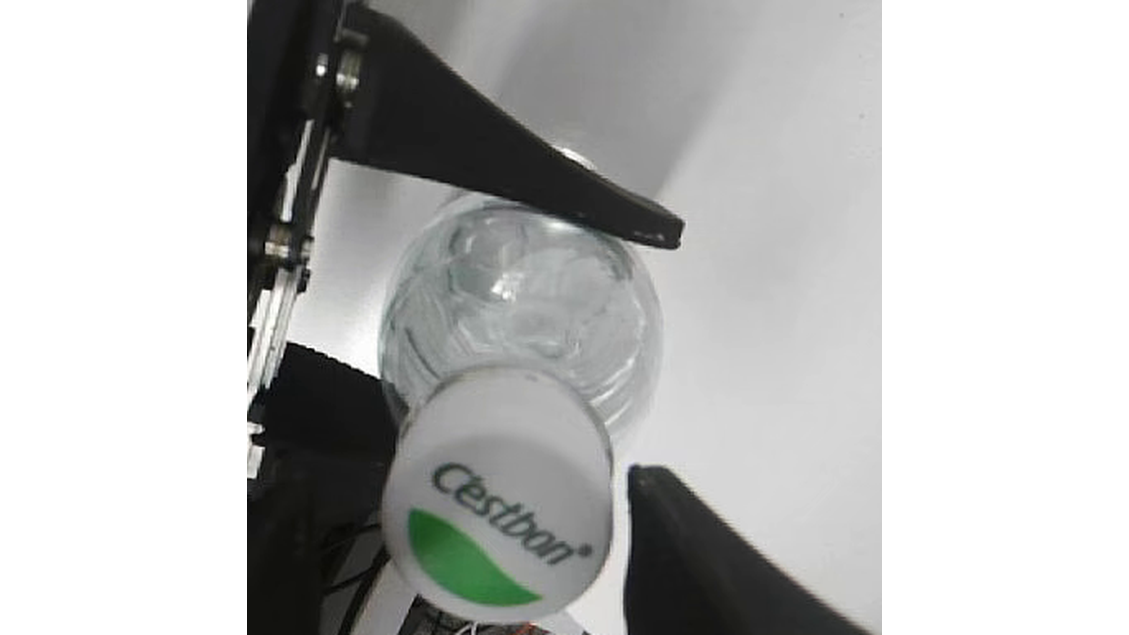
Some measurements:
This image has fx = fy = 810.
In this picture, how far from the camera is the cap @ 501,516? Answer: Estimated at 4.0 in.
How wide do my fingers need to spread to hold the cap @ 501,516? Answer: 1.2 in wide.
